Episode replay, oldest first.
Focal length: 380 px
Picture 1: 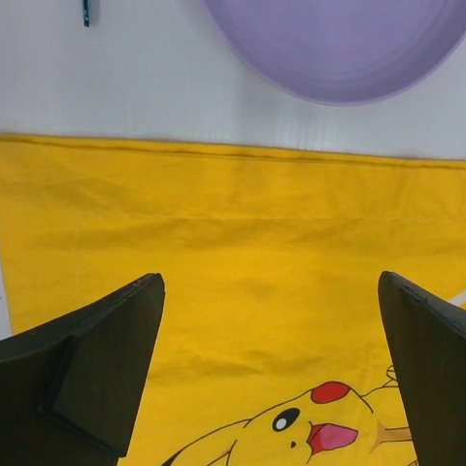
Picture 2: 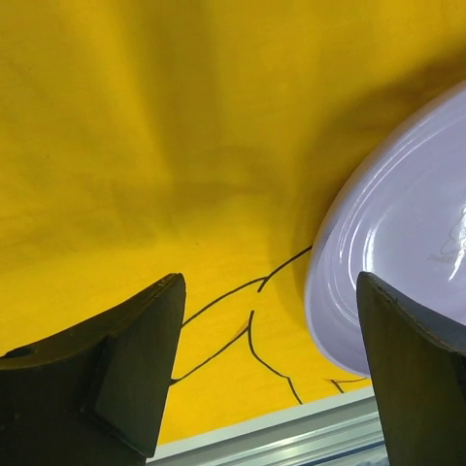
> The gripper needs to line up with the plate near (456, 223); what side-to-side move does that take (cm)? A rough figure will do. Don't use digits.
Right ten centimetres
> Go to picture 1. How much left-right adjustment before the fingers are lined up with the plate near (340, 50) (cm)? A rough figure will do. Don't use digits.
Right five centimetres
